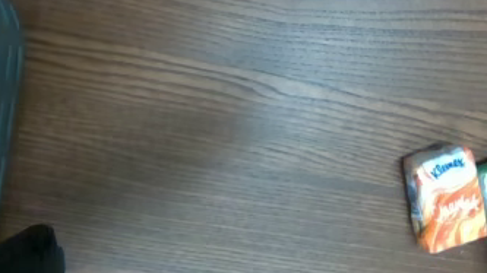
The orange packet located at [443, 193] is at a depth of 36 cm.
Width-wise, the orange packet located at [443, 193] comes in at 5 cm.
At full length, the orange packet located at [443, 193] measures close to 8 cm.
